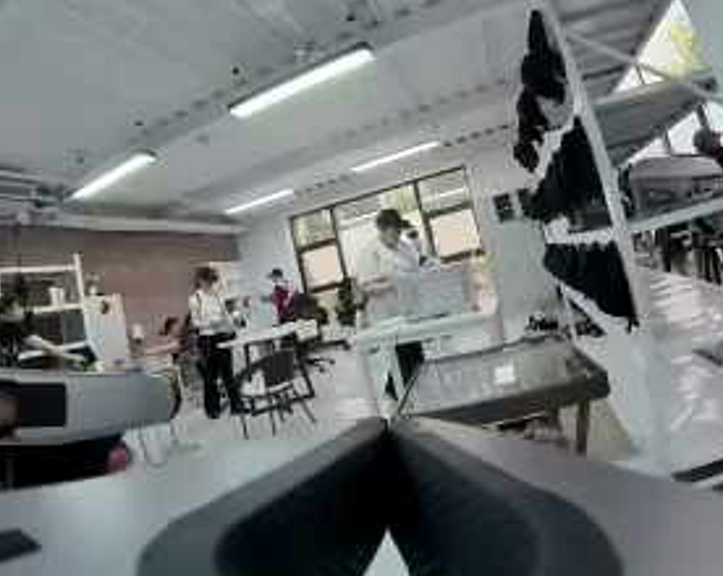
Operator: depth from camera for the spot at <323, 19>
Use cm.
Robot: Roughly 245.9 centimetres
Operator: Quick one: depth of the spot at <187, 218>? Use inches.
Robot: Roughly 209.1 inches
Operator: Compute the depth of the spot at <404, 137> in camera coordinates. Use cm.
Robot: Roughly 453.2 centimetres
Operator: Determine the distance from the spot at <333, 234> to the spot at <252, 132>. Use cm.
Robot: Roughly 168.6 centimetres
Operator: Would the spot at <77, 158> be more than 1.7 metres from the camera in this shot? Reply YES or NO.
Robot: YES
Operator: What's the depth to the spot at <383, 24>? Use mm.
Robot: Roughly 2616 millimetres
